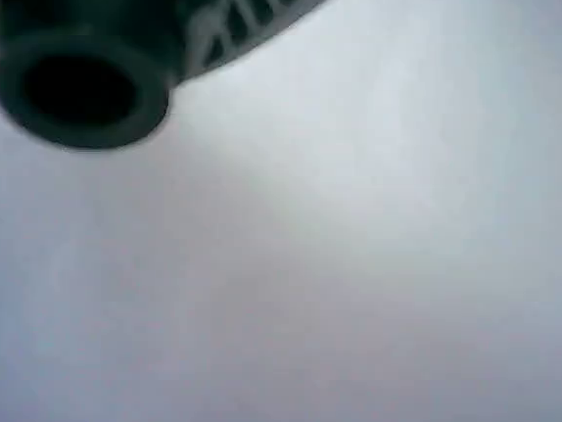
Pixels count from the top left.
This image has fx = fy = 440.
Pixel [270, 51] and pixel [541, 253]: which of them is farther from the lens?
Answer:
Pixel [541, 253]
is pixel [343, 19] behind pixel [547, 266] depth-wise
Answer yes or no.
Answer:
No
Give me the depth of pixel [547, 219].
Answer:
Approx. 6.0 inches
